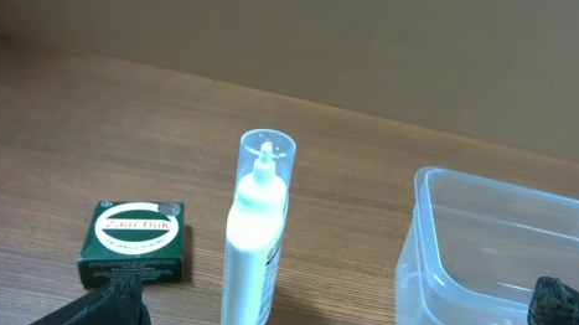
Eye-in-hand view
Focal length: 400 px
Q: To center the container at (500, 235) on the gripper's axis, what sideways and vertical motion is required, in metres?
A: 0.132 m to the right, 0.131 m down
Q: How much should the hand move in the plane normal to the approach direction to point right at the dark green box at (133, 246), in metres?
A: 0.141 m to the left, 0.105 m down
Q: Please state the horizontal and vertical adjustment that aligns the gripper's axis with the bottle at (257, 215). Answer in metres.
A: 0.042 m to the left, 0.049 m down
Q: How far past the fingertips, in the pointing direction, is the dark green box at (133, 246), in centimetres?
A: 14.9 cm
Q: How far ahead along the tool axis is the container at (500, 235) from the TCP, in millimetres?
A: 196 mm
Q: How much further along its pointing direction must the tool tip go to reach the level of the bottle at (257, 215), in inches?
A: 4.1 in
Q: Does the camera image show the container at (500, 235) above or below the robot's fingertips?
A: above
